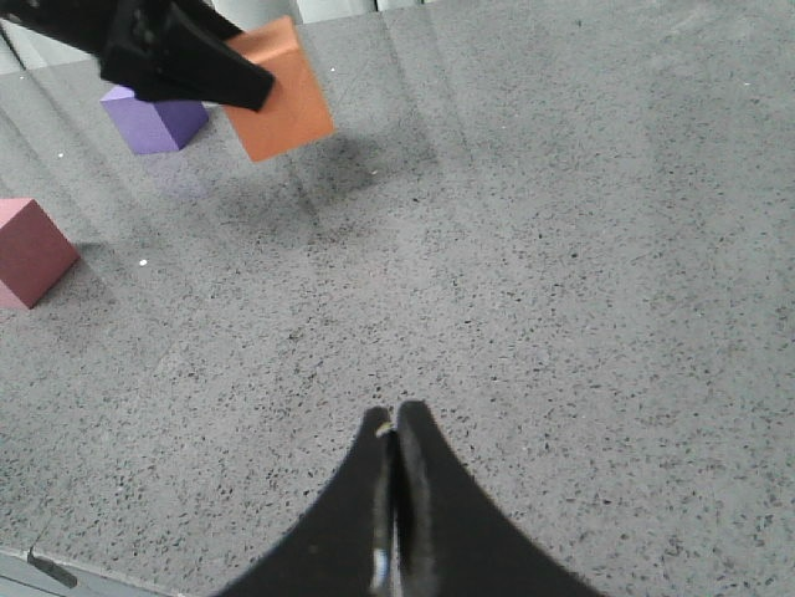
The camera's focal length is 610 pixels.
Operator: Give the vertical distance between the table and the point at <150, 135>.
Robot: 1.8cm.
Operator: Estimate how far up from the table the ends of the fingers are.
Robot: 14.3cm.
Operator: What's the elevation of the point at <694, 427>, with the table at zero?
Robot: 0.0cm.
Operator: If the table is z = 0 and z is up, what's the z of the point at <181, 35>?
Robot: 15.1cm.
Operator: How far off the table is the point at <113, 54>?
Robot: 15.9cm.
